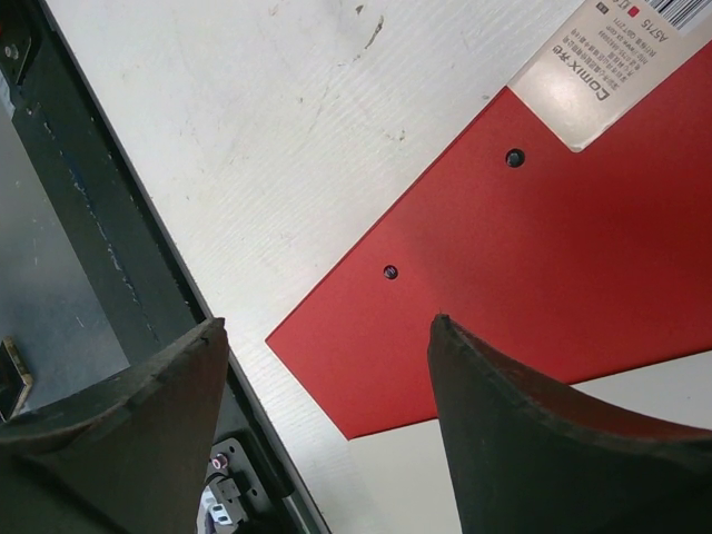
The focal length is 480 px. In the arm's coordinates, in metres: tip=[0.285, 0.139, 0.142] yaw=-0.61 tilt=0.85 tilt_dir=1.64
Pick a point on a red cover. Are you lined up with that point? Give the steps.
Red cover: at (610, 255)
Going straight down, the gripper lands at: (459, 260)
Offset right in the image ≈ 0.064 m
Offset up in the image ≈ 0.011 m
Image right, in the arm's axes = (cos(yaw), sin(yaw)) = (cos(-0.61), sin(-0.61)) = (0.820, -0.573)
Image up, in the arm's axes = (-sin(yaw), cos(yaw)) = (0.573, 0.820)
Move = offset right × image right + offset up × image up = 0.064 × (0.820, -0.573) + 0.011 × (0.573, 0.820) = (0.059, -0.028) m
Target = tip + move = (0.285, 0.139) + (0.059, -0.028) = (0.344, 0.111) m
Distance to move = √(0.059² + (-0.028)²) = 0.065 m
Lined up (within 0.02 m)? 0.065 ≥ 0.02, so no
